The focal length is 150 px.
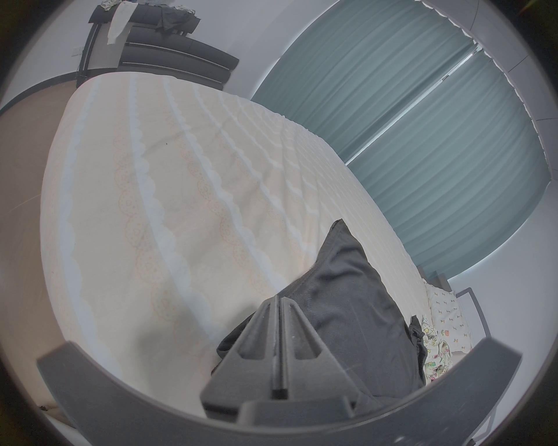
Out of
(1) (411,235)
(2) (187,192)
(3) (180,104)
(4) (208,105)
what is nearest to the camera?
(2) (187,192)

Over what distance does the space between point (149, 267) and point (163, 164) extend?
0.110 meters

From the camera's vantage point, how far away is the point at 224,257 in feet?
0.421

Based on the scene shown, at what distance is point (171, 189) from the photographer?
0.412 ft

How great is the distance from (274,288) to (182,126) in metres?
0.258

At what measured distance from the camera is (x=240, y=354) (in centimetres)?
4.9

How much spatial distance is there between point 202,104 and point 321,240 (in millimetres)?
376

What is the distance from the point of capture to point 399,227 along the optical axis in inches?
51.70

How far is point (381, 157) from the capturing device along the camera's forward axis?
4.006 ft

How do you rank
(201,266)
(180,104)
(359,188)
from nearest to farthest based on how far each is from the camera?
1. (201,266)
2. (180,104)
3. (359,188)

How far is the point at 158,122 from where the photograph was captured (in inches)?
6.05

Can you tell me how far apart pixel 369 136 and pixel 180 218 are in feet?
5.524

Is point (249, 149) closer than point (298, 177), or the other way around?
point (249, 149)

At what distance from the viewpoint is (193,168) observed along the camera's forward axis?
0.514 ft

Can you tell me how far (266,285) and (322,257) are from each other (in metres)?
0.094

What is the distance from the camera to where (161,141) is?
0.143m

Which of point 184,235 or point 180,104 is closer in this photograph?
point 184,235

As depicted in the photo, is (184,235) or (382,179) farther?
(382,179)

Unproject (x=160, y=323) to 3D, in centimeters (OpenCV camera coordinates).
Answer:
(-7.6, 6.5, 7.0)

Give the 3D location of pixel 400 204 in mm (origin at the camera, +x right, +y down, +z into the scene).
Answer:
(1214, -182, 1252)

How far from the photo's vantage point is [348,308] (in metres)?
0.186

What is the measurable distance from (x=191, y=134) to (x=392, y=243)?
37.71 inches

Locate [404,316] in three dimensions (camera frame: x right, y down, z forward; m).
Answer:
(0.384, 0.285, 0.330)
